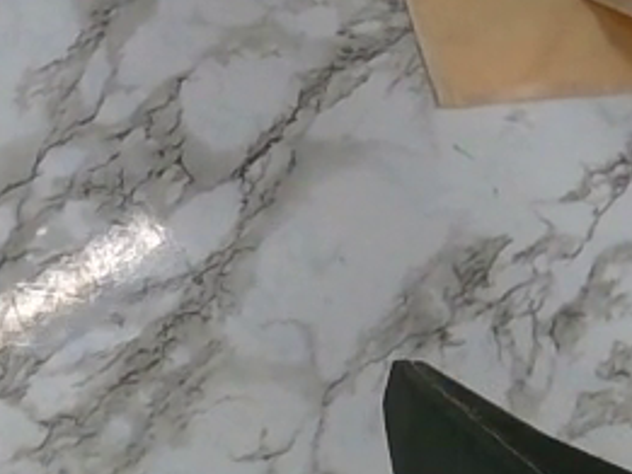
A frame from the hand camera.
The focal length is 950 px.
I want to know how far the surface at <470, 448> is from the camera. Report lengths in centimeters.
Roughly 11.6 cm.
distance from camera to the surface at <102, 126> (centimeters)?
41.2 cm.
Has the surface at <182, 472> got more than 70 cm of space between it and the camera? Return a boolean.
false
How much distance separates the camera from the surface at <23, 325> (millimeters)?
374 mm from the camera.
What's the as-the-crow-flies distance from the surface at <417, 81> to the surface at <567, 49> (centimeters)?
About 10.1 cm.
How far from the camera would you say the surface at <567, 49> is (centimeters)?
54.6 cm or so.
